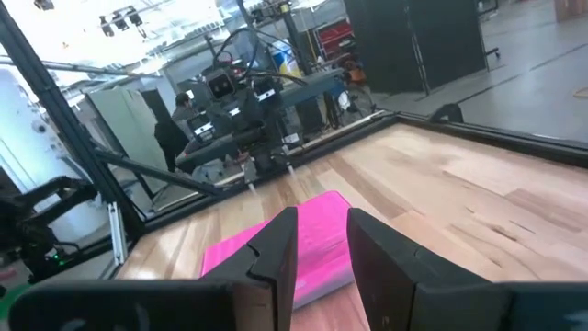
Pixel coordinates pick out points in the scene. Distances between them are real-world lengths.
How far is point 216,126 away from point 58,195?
0.48 metres

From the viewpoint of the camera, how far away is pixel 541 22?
13.873ft

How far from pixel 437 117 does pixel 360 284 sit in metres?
0.64

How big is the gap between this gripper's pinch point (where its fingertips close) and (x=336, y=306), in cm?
24.6

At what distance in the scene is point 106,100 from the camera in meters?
3.40

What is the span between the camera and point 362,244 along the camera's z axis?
0.289ft

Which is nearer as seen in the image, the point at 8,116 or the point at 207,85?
the point at 207,85

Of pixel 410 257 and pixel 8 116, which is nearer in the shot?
pixel 410 257

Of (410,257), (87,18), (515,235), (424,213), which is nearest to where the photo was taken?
(410,257)

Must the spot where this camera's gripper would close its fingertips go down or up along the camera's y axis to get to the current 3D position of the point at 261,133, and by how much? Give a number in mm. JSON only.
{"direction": "up", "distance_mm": 100}

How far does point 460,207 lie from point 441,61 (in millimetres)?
3932

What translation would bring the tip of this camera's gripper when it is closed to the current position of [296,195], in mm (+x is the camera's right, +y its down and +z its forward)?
(-7, 39, 504)

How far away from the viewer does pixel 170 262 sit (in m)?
0.56

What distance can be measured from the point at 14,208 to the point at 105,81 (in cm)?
313.5

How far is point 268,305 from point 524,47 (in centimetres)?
516.9

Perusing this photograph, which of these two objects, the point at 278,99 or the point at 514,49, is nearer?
the point at 278,99

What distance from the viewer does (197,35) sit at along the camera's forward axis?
11.068 feet

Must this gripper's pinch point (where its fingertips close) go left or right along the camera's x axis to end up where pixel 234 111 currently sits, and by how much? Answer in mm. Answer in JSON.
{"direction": "left", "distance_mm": 127}

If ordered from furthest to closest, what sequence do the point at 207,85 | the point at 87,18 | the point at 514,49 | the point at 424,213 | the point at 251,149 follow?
1. the point at 514,49
2. the point at 87,18
3. the point at 251,149
4. the point at 207,85
5. the point at 424,213

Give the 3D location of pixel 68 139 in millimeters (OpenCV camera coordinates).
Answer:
(-505, -63, 659)

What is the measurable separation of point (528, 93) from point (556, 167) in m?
3.39

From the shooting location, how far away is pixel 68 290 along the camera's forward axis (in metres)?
0.04

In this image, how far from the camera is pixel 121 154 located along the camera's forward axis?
701 millimetres

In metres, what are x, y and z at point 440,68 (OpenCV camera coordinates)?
(1.827, -1.239, 3.716)

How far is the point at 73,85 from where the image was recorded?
3162 millimetres

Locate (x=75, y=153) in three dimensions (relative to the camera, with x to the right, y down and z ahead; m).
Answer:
(-0.496, -0.032, 0.669)

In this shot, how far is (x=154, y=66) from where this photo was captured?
336.6 centimetres
